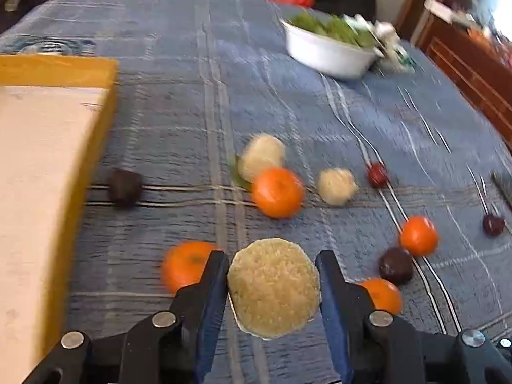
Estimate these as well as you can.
If you stood in front of the camera, facing it, which way, left or right, would you turn your head to look straight at the yellow-rimmed tray located at (x=35, y=114)?
[A] left [B] right
B
Which way does the yellow tray located at (x=55, y=73) travel if it's shoved outward, away from the photo's middle, left or right?
[A] left [B] right
A
